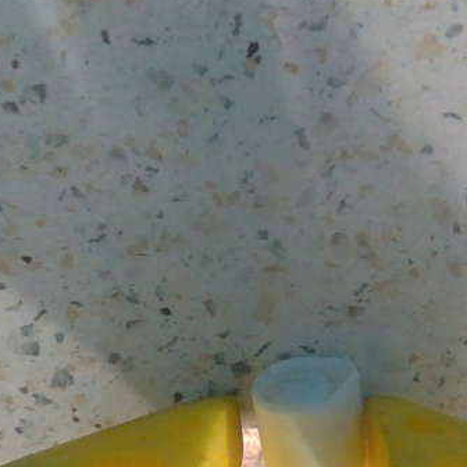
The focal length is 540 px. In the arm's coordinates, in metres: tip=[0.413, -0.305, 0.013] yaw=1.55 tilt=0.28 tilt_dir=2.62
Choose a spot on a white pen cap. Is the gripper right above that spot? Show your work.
White pen cap: pixel (309, 448)
Spot straight below the gripper: (297, 423)
Gap right in the picture ≈ 0.000 m
Gap up in the picture ≈ 0.003 m
Picture right, in the arm's axes = (cos(yaw), sin(yaw)) = (cos(1.55), sin(1.55)) = (0.021, 1.000)
Picture up, in the arm's axes = (-sin(yaw), cos(yaw)) = (-1.000, 0.021)
Move = gap right × picture right + gap up × picture up = 0.000 × (0.021, 1.000) + 0.003 × (-1.000, 0.021) = (-0.003, 0.000) m
Target = tip + move = (0.413, -0.305) + (-0.003, 0.000) = (0.410, -0.305) m
Length of the move = √((-0.003)² + 0.000²) = 0.003 m
Lined up (within 0.02 m)? 0.003 < 0.02, so yes
